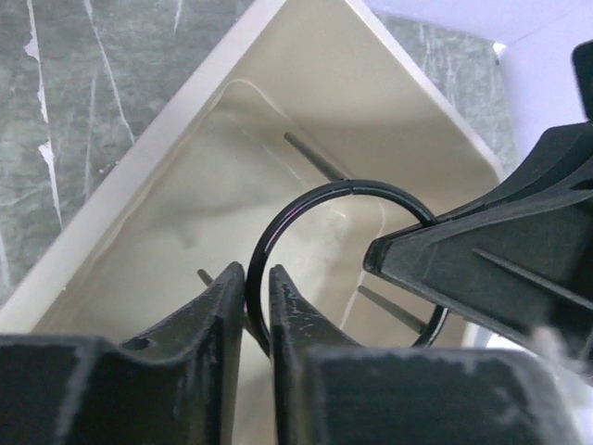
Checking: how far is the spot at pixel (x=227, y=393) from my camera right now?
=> From the viewpoint of this photo, the spot at pixel (x=227, y=393) is 10.1 cm away.
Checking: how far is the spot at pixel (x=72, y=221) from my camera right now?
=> From the viewpoint of this photo, the spot at pixel (x=72, y=221) is 13.2 cm away.
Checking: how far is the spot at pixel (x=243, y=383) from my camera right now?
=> From the viewpoint of this photo, the spot at pixel (x=243, y=383) is 30.6 cm away.
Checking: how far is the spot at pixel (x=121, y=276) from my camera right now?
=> From the viewpoint of this photo, the spot at pixel (x=121, y=276) is 26.9 cm away.
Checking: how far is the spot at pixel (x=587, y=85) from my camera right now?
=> From the viewpoint of this photo, the spot at pixel (x=587, y=85) is 20.8 cm away.
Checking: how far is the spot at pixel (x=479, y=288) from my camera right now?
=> From the viewpoint of this photo, the spot at pixel (x=479, y=288) is 15.1 cm away.
